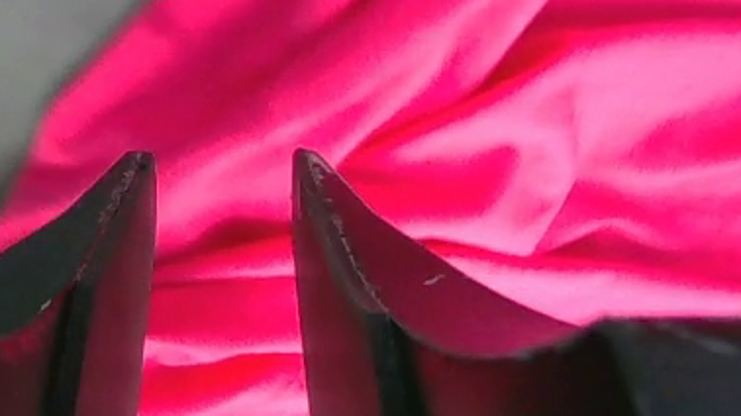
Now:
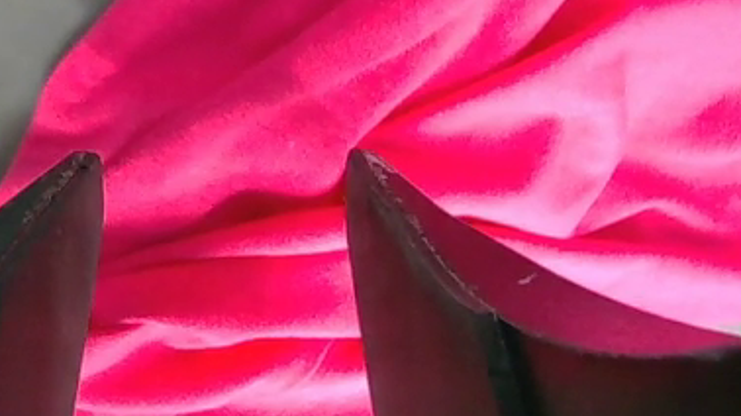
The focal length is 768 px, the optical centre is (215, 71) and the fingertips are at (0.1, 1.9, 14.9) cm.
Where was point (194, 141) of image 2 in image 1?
[184, 170]
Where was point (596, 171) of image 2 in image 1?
[552, 193]
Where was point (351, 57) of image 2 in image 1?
[323, 95]
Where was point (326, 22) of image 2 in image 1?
[300, 64]
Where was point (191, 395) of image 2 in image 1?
[181, 409]
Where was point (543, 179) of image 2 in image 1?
[504, 201]
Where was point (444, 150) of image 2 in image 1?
[411, 176]
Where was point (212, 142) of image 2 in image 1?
[200, 172]
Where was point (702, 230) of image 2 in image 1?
[655, 246]
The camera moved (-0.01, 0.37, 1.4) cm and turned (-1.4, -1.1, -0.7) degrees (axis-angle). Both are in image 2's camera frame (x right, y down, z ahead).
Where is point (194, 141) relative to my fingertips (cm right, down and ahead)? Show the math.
Same point in image 1: (184, 170)
Lens distortion: small, but the parallax is too slight for a reliable depth
Depth by eye ~ 15.8 cm
Right of the camera = (x - centre x) * depth / focal length = (194 - 215) * 15.8 / 768 = -0.4 cm
Down from the camera = (y - centre y) * depth / focal length = (141 - 71) * 15.8 / 768 = 1.4 cm
Offset = (right, down, depth) - fingertips = (-0.4, 1.4, 15.8) - (0.1, 1.9, 14.9) = (-0.5, -0.5, 0.9) cm
Between the fingers? maybe
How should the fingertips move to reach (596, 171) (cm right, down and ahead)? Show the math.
Same point in image 1: (552, 193)
Lens distortion: small
With the camera's turn undone = (552, 193) rotated by (1.4, 1.1, 0.7) degrees = (567, 179)
Shift in x = 567 - 596 = -29 px
Pixels from centre = 567 - 215 = 352 px
Depth = (focal length * move right - pixels from centre * move ahead) / shift = (768 * (-0.01) - 352 * 1.4) / (-29) = (-7.68 - 492.8) / (-29) = -500.48 / (-29) = 17.3 cm
Right of the camera = (x - centre x) * depth / focal length = (596 - 215) * 17.3 / 768 = 8.6 cm
Down from the camera = (y - centre y) * depth / focal length = (171 - 71) * 17.3 / 768 = 2.3 cm
Offset = (right, down, depth) - fingertips = (8.6, 2.3, 17.3) - (0.1, 1.9, 14.9) = (8.5, 0.4, 2.4) cm
Between the fingers? no
